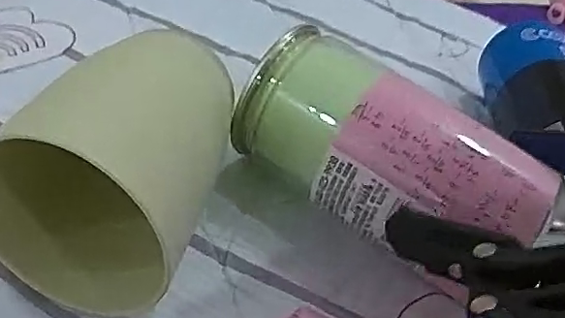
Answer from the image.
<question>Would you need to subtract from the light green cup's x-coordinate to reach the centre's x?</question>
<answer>No</answer>
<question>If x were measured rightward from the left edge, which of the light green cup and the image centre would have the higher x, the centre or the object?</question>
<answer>The centre</answer>
